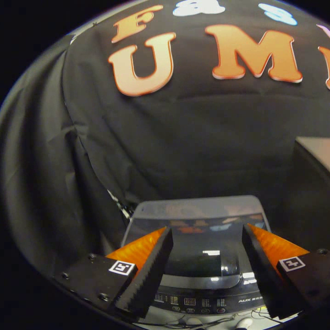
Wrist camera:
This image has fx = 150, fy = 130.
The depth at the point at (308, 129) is 31.5 centimeters.
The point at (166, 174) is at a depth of 59.7 centimeters.
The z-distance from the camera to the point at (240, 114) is 38.8 centimeters.
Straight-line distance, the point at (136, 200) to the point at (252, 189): 56.6 centimeters.
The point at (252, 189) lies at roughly 51.1 centimeters from the camera.
